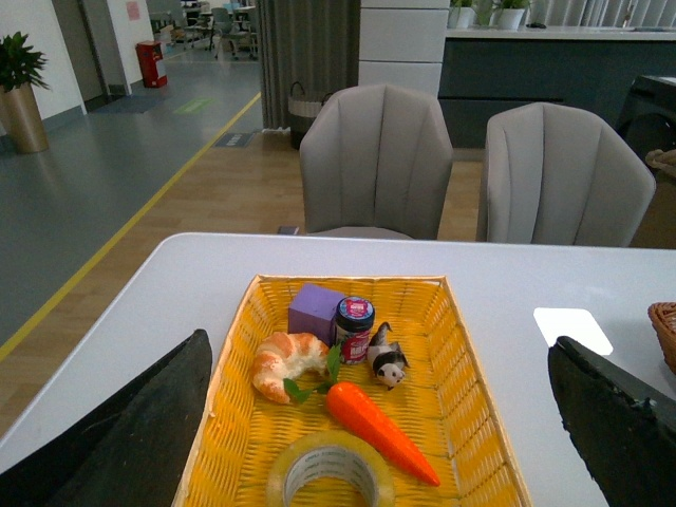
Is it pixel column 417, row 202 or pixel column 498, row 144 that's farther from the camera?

Pixel column 417, row 202

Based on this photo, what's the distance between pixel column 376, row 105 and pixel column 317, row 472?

38.7 inches

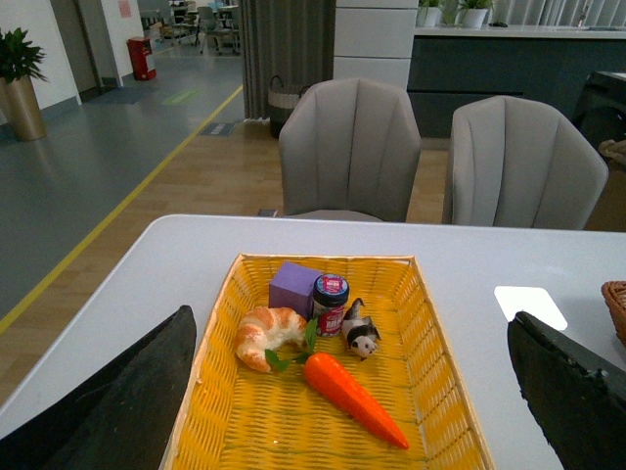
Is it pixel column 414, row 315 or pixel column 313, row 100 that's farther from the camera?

Pixel column 313, row 100

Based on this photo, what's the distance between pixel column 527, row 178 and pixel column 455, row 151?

8.6 inches

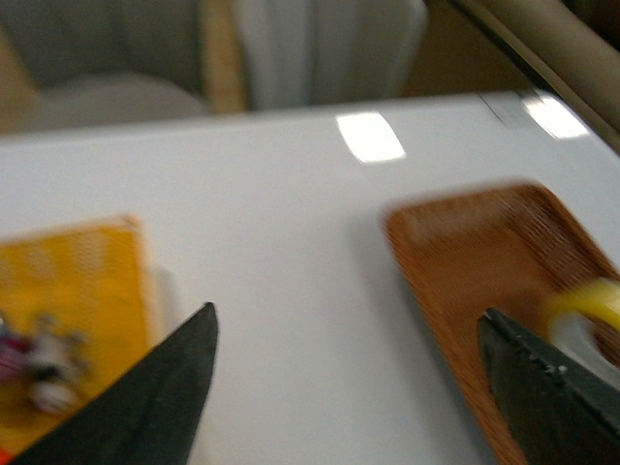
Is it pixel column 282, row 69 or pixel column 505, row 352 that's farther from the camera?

Pixel column 282, row 69

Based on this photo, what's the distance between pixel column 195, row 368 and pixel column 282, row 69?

34.3 inches

